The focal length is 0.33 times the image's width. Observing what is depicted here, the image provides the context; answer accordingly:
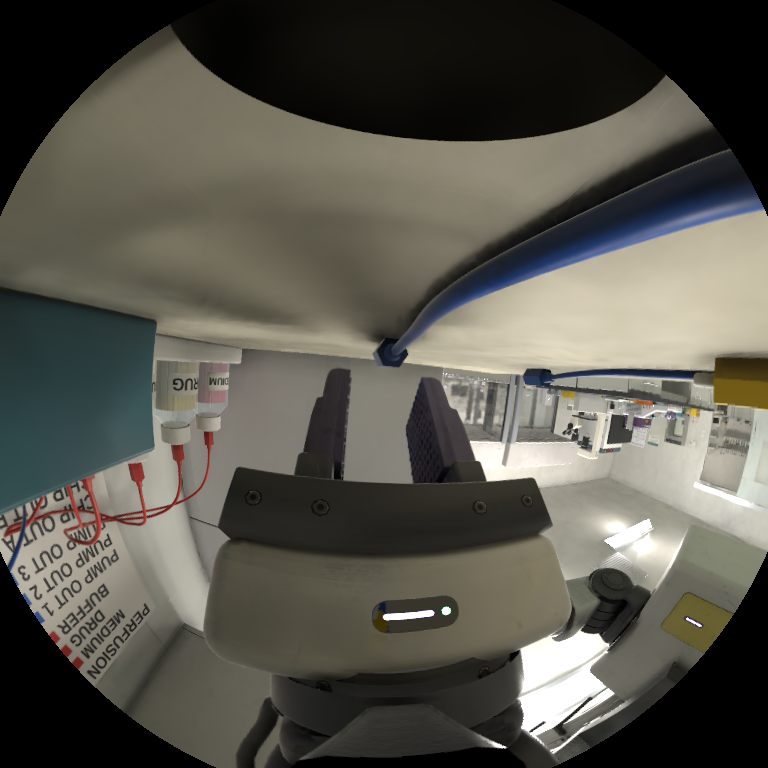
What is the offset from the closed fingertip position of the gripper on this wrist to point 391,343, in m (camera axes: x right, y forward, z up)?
(0.005, -0.017, 0.028)

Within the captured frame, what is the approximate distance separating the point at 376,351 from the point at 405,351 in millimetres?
13

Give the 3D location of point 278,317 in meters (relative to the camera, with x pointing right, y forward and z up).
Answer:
(-0.038, 0.082, 0.024)

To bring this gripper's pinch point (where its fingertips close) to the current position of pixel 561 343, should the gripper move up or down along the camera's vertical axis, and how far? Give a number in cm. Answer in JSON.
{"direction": "up", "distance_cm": 2.3}

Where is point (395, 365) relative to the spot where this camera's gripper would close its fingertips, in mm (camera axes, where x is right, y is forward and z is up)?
(7, -16, 18)

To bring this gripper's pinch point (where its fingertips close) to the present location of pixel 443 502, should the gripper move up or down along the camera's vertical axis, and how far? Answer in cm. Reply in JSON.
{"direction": "down", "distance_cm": 2.3}

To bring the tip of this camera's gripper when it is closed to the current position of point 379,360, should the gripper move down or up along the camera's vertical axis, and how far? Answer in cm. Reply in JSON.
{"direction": "up", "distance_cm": 2.0}

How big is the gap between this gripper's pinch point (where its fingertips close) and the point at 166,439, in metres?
0.24

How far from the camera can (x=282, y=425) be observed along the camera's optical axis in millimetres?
354

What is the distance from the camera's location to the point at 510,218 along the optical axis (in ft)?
0.06

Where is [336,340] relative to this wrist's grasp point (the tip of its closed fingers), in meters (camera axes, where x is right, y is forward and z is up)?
(-0.026, 0.013, 0.035)

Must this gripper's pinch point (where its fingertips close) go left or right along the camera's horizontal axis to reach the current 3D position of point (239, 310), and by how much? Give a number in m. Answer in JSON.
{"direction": "left", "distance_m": 0.046}

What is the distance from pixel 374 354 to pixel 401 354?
23 millimetres

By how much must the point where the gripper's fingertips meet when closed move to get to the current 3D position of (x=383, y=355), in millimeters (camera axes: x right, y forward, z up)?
(1, -17, 22)

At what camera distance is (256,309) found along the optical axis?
0.229 ft

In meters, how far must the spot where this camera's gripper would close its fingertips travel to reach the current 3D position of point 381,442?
0.24

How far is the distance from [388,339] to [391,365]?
12mm

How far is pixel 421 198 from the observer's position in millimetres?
18

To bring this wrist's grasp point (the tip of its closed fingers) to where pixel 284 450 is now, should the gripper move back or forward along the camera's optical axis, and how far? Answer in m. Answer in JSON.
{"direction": "forward", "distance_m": 0.225}

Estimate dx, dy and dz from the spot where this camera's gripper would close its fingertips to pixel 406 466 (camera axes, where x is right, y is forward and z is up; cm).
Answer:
(3.6, 23.6, -11.6)
